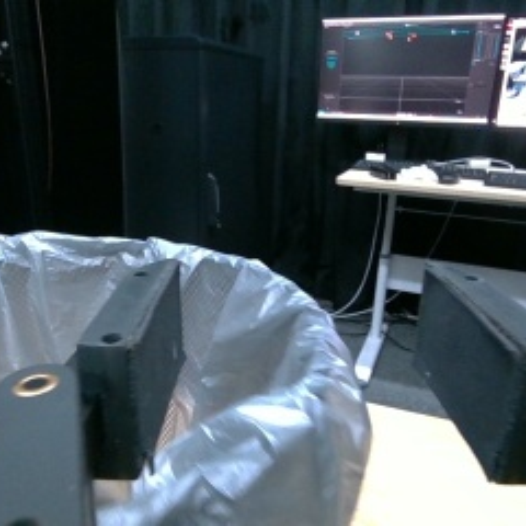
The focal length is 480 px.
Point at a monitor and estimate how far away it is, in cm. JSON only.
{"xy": [408, 66], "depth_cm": 163.6}
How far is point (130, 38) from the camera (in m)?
1.483
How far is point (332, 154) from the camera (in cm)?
206.2
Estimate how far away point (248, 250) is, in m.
2.140
